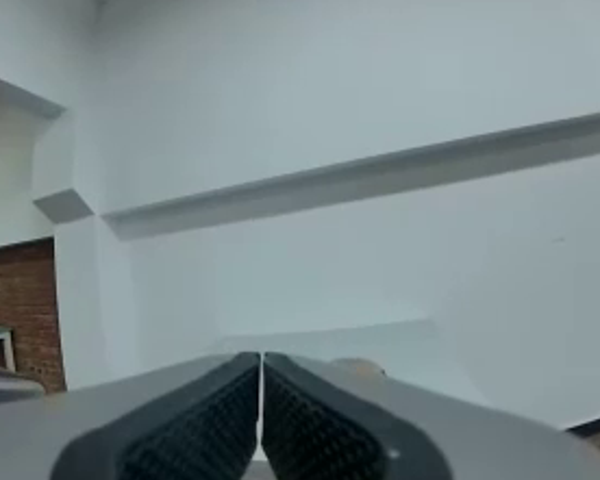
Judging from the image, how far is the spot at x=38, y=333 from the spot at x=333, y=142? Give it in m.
about 2.70 m
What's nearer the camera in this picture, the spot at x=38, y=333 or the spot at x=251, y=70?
the spot at x=251, y=70
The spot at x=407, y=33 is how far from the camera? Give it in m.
about 1.45 m
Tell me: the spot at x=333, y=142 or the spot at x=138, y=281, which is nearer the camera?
the spot at x=333, y=142
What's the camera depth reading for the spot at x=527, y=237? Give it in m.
about 1.48 m
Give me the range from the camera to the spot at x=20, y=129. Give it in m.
about 2.11 m
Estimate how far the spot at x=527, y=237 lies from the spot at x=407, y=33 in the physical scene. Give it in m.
about 1.17 m
